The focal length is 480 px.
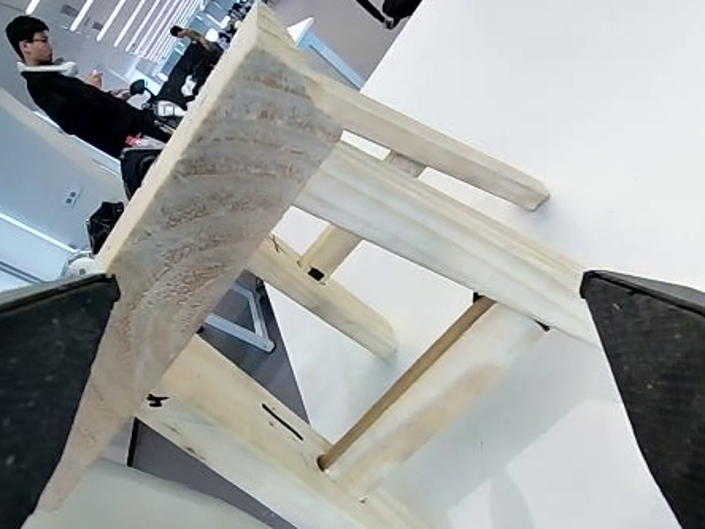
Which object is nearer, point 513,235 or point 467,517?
point 513,235

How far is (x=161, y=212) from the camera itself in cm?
10.7

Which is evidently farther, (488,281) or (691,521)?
(488,281)

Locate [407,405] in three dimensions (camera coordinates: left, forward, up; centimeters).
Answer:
(-2.2, 19.5, -5.7)

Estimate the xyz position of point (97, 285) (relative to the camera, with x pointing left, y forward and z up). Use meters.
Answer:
(0.049, 0.091, -0.004)

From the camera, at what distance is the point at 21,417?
0.229 ft

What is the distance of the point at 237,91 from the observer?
103mm

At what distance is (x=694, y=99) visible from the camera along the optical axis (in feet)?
0.968

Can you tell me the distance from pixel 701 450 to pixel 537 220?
29.4 cm

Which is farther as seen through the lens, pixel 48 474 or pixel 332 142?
pixel 332 142

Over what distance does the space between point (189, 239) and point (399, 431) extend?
0.129 metres

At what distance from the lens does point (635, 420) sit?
8.4cm

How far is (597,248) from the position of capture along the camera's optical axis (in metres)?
0.295

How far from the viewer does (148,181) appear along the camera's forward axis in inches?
4.54

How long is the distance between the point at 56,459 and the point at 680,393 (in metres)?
0.098

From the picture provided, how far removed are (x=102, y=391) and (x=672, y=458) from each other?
120mm

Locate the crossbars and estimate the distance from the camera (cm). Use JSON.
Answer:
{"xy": [423, 215], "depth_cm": 15.0}

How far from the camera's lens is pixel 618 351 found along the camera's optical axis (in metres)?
0.089
